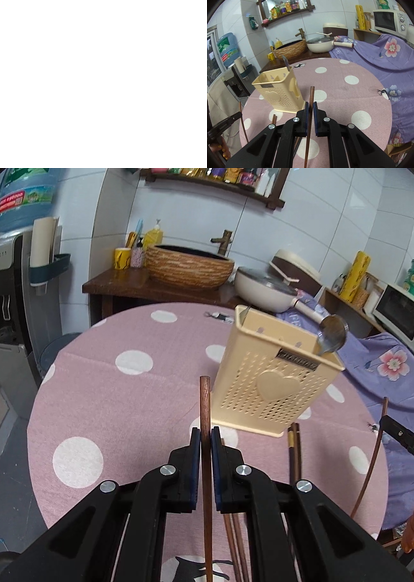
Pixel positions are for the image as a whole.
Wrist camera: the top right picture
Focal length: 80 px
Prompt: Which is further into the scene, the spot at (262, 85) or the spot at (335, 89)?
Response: spot at (335, 89)

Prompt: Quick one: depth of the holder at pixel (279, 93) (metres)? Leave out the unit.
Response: 0.208

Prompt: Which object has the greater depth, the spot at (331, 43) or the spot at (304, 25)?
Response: spot at (304, 25)

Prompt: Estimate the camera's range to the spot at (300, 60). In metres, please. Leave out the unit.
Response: 0.705

